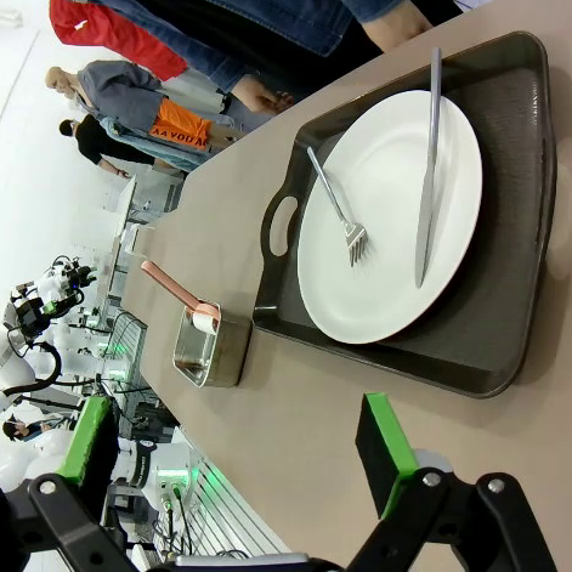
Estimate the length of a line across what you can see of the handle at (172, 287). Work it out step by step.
Physical span ~ 10.8 cm
Endpoints: (143, 263), (197, 307)
Apparent span = sqrt((197 - 143)**2 + (307 - 263)**2) = 70 px
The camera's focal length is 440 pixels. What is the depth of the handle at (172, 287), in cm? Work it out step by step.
Depth = focal length * physical span / apparent span = 440 * 10.8 / 70 = 67.9 cm
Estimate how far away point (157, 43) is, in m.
2.017
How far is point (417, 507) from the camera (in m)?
0.085
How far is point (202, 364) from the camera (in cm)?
76.4
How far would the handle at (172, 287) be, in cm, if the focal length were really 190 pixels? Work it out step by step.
Depth = focal length * physical span / apparent span = 190 * 10.8 / 70 = 29.3 cm
